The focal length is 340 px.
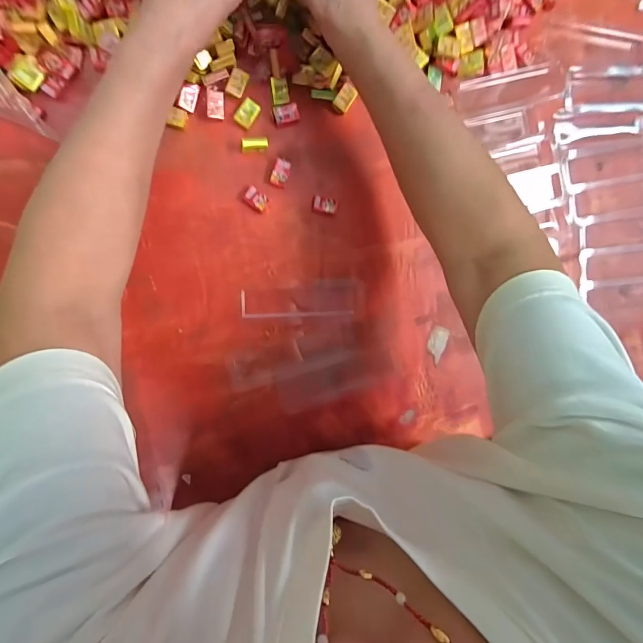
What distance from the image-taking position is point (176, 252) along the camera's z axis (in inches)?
12.90

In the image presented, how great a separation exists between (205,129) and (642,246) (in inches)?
21.54

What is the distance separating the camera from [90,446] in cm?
17.5

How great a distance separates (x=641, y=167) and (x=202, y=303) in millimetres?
542

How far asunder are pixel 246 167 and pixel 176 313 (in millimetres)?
165

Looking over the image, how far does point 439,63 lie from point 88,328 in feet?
1.327

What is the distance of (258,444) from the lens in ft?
1.248

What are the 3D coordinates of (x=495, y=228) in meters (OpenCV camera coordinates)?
(0.126, -0.069, 0.255)

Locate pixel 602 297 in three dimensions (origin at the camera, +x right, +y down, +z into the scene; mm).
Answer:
(356, -33, 461)

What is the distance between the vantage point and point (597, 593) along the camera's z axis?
6.54 inches

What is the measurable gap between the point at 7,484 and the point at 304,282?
0.273m

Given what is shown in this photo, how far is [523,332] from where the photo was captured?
0.763ft

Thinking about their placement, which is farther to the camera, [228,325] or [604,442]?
[228,325]

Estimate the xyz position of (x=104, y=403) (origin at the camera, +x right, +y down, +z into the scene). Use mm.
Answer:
(-124, 46, 188)

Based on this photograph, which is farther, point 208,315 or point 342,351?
point 342,351

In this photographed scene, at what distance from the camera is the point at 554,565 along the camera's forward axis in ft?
0.588

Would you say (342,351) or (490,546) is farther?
(342,351)

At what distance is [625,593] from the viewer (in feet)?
0.531

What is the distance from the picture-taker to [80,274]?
0.641ft

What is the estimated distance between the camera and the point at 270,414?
0.376 m

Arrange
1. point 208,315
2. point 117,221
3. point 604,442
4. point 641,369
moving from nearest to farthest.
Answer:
1. point 604,442
2. point 117,221
3. point 208,315
4. point 641,369

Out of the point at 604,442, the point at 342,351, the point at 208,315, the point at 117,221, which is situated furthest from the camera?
the point at 342,351

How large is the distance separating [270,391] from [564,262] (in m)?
0.385
